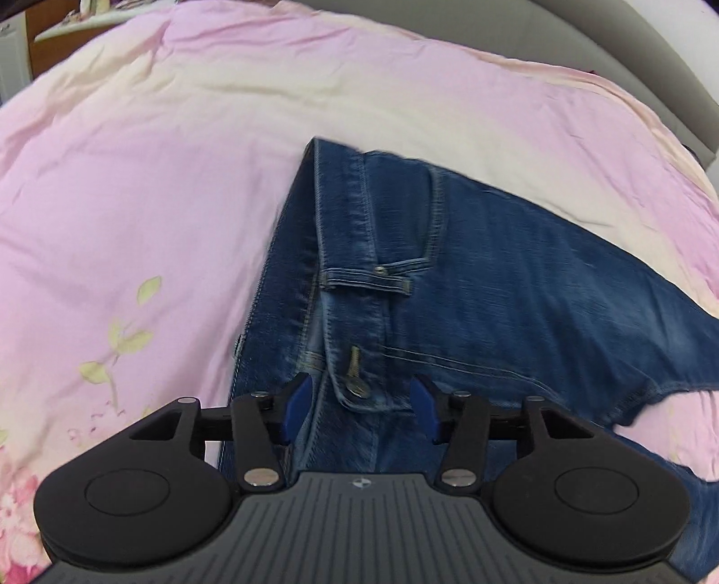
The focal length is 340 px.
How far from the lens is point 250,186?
216mm

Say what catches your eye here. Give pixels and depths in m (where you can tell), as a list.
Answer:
- fly button [358, 389]: 0.173 m
- jeans [517, 287]

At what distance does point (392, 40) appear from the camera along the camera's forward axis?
0.42 metres

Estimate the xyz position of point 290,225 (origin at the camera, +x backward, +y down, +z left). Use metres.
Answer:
(-0.212, -0.048, 0.048)

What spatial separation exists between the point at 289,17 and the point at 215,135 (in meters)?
0.37

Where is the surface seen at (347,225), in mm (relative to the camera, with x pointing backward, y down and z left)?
(-221, -50, 11)

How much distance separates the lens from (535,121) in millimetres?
397

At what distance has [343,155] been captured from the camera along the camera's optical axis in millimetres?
250

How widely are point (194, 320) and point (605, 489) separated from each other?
18.8 centimetres

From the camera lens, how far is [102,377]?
0.13 metres

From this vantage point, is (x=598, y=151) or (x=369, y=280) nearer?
(x=369, y=280)

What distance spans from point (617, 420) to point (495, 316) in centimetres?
15.2

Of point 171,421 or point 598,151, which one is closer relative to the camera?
point 171,421

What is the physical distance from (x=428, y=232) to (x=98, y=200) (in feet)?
0.81

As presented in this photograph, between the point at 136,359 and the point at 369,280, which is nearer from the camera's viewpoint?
the point at 136,359

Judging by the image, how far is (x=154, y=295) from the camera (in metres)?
0.16

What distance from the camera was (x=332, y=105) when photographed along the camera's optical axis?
11.10 inches

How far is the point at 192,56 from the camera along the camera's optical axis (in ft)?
0.94
